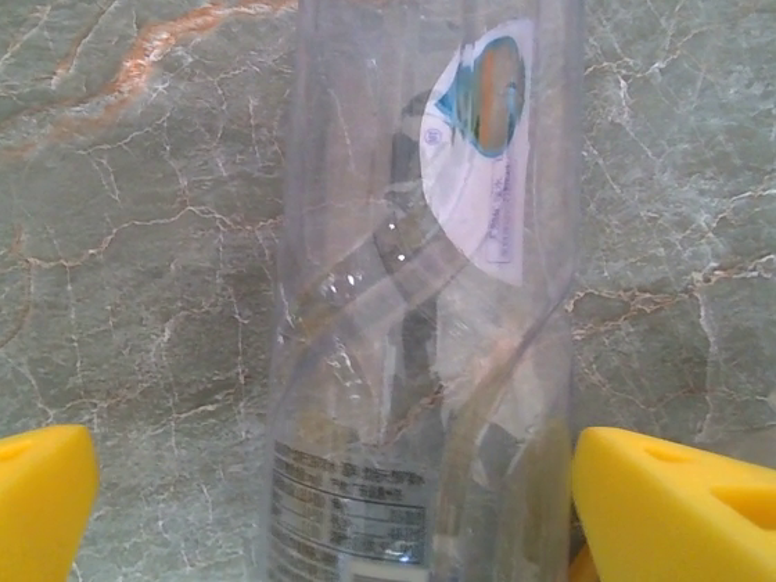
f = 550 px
(1) Quick one: fingertip distance to the plastic bottle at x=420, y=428 (mm)? Leave out the unit.
Solution: 21
